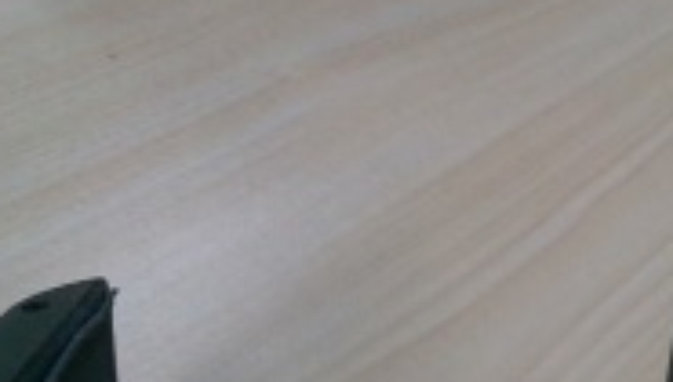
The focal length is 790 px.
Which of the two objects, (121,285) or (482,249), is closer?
(121,285)

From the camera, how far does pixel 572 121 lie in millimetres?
209

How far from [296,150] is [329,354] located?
47 mm

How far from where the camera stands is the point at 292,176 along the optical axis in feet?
0.555

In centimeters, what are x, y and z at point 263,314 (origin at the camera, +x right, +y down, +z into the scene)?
(-1.4, 2.4, 14.9)

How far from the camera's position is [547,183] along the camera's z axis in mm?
193

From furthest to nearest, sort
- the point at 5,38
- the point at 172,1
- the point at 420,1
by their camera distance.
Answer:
the point at 420,1
the point at 172,1
the point at 5,38

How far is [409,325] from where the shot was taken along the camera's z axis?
0.159m

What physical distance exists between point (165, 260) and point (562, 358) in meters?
0.086

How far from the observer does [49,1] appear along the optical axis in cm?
17.2

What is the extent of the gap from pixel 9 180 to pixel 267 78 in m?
0.062

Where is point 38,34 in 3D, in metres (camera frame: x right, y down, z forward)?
(-0.062, -0.032, 0.166)

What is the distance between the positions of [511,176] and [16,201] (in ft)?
0.363

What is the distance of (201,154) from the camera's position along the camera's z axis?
0.539 feet

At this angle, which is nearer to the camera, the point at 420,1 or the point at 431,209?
the point at 431,209

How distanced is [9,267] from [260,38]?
80mm

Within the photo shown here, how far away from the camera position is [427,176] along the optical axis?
0.182 m

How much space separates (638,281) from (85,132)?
0.422 ft

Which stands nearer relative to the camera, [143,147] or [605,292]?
[143,147]

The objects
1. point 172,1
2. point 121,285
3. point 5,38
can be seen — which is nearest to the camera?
point 121,285

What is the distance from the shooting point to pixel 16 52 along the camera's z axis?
16.3 centimetres

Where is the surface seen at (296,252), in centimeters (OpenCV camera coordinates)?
(-0.8, 1.3, 15.9)

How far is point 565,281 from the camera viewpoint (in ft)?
0.586
